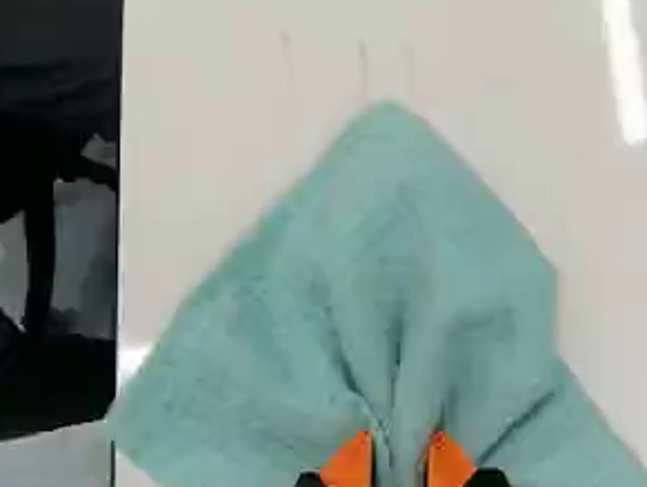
<question>Is the point at (530, 465) more distant from the camera than 10 cm? Answer yes or no.</question>
<answer>yes</answer>
<question>The pale blue-green cloth towel @ (396, 265) is how far from the camera?</question>
<answer>approx. 20.2 cm</answer>
